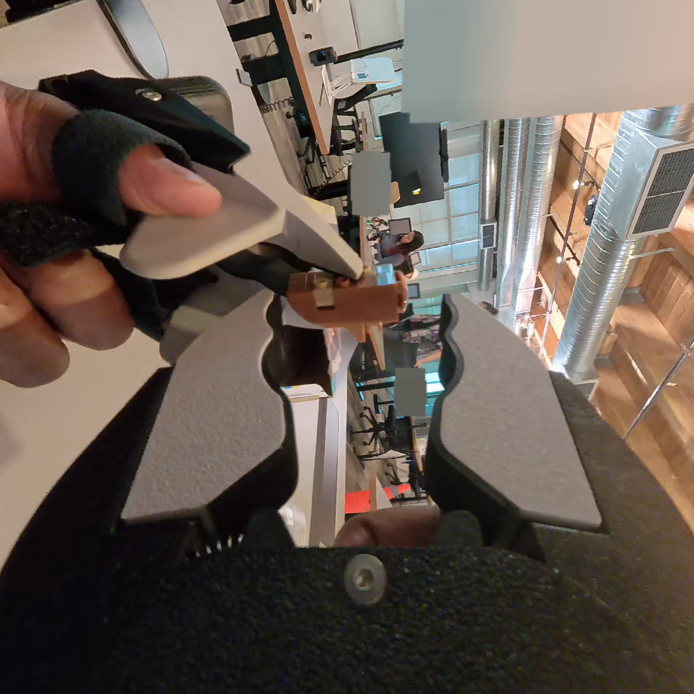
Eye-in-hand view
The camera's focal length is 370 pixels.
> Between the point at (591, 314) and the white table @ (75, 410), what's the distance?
Roughly 412 cm
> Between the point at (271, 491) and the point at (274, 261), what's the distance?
Roughly 11 cm
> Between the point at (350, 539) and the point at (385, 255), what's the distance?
Roughly 384 cm
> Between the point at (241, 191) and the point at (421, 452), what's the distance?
Roughly 491 cm
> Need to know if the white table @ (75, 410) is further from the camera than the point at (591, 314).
No
